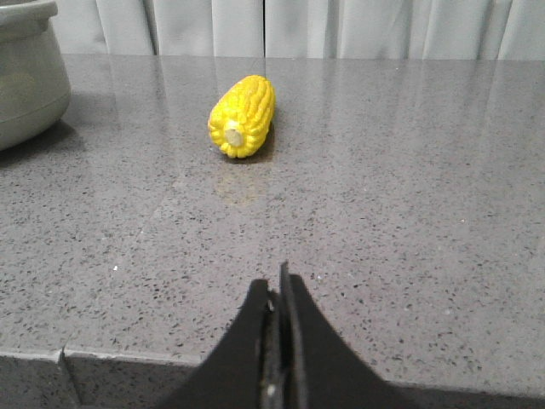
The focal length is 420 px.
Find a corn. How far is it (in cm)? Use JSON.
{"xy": [243, 116], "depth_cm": 34.4}
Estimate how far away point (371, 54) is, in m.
0.717
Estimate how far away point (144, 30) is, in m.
0.735
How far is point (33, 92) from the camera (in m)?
0.364
